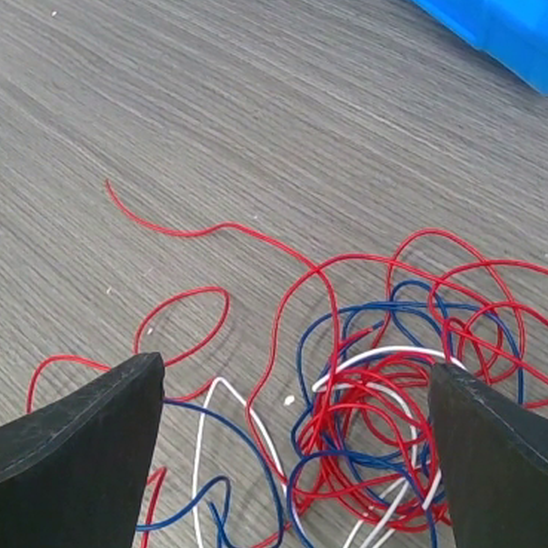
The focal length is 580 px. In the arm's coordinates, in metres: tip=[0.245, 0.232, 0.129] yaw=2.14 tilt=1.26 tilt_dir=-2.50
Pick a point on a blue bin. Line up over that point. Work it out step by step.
Blue bin: pixel (536, 9)
Going straight down, the gripper lands at: (352, 443)
Offset right in the picture ≈ 0.089 m
Offset up in the picture ≈ 0.161 m
Picture right, in the arm's axes = (cos(yaw), sin(yaw)) = (cos(2.14), sin(2.14)) = (-0.539, 0.842)
Picture up, in the arm's axes = (-sin(yaw), cos(yaw)) = (-0.842, -0.539)
Move = offset right * picture right + offset up * picture up = 0.089 * (-0.539, 0.842) + 0.161 * (-0.842, -0.539) = (-0.184, -0.012) m
Goal = tip + move = (0.245, 0.232) + (-0.184, -0.012) = (0.061, 0.220) m
Distance to move = sqrt((-0.184)^2 + (-0.012)^2) = 0.184 m
Lined up before moving (within 0.02 m)? 0.184 >= 0.02, so no
